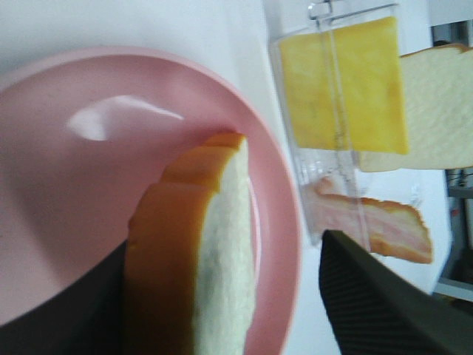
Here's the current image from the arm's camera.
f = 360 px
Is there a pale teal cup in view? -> nope
bread visible? -> yep
